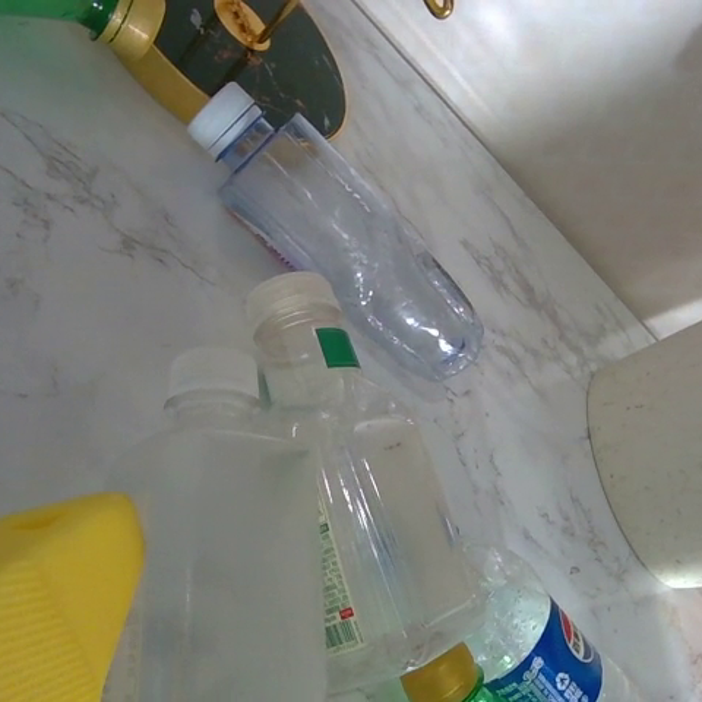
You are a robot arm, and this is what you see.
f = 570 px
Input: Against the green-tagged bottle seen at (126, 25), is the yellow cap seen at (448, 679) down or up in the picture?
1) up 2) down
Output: 2) down
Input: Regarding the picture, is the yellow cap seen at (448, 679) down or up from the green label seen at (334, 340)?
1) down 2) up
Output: 1) down
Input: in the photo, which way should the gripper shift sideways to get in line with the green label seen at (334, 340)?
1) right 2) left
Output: 2) left
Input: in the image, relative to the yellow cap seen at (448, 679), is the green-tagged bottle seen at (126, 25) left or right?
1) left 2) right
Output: 1) left
